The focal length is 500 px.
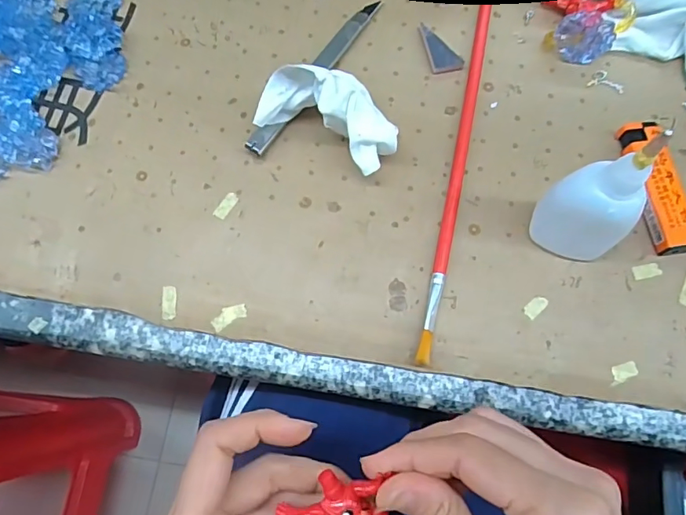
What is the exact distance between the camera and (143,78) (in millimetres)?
321

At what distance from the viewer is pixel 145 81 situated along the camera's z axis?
32.1cm

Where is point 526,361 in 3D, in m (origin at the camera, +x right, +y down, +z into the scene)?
(0.099, 0.056, 0.268)

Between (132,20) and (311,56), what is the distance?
12.4 cm

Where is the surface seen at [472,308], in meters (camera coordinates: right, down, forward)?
(0.072, 0.029, 0.277)

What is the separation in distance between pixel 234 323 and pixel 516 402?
159 mm

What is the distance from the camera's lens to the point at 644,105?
0.318m

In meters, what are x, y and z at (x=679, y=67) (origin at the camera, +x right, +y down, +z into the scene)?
(0.221, -0.125, 0.328)

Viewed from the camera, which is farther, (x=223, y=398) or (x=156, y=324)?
(x=223, y=398)

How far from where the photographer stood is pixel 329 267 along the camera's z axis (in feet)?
0.924

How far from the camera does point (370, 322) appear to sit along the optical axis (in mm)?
274

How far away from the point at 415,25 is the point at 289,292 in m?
0.201

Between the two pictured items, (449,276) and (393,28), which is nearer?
(449,276)

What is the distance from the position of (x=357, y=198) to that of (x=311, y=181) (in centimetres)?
2.9

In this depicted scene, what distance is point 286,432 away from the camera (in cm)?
21.5

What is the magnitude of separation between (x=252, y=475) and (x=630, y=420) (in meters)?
0.201

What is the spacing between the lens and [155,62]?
326 millimetres

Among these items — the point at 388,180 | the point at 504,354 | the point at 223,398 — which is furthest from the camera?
the point at 223,398

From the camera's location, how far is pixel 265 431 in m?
0.211

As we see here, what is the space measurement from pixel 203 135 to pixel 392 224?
0.129 m

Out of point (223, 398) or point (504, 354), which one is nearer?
point (504, 354)

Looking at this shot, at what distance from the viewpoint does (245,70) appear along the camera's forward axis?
0.325 meters

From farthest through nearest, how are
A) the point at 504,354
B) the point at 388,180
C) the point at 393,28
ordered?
the point at 393,28, the point at 388,180, the point at 504,354
